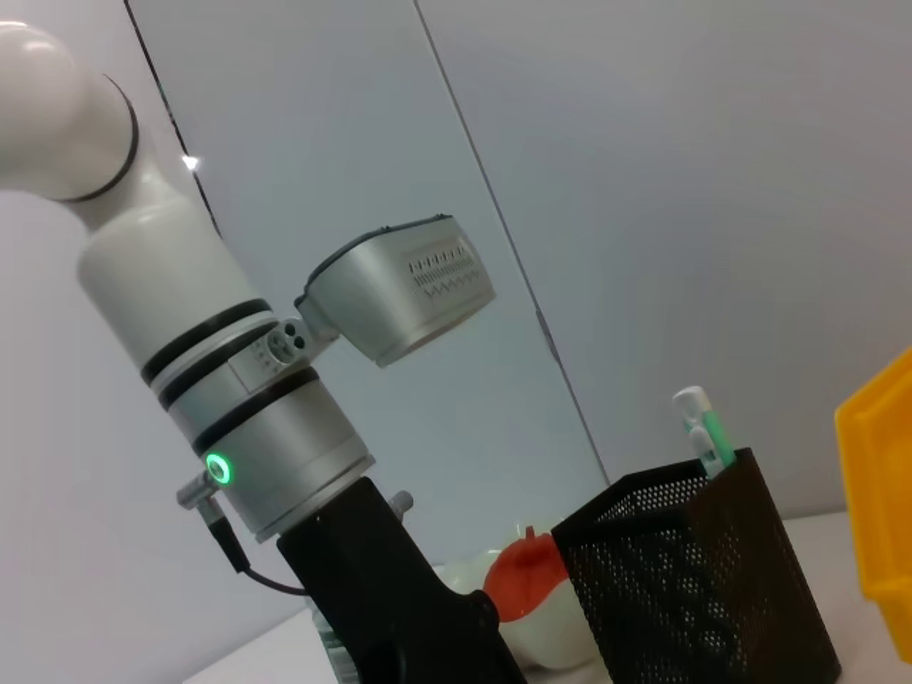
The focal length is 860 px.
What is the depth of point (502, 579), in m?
0.55
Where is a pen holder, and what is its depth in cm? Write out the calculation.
Pixel: (681, 563)
Edge pixels: (595, 634), (792, 553)
Span in pixels = sqrt((792 - 595)^2 + (634 - 553)^2) = 213 px
True span ≈ 9.5 cm
Depth = focal length * true span / span in pixels = 860 * 9.5 / 213 = 38.4 cm
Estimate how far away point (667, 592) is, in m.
0.36
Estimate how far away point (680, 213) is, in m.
0.63
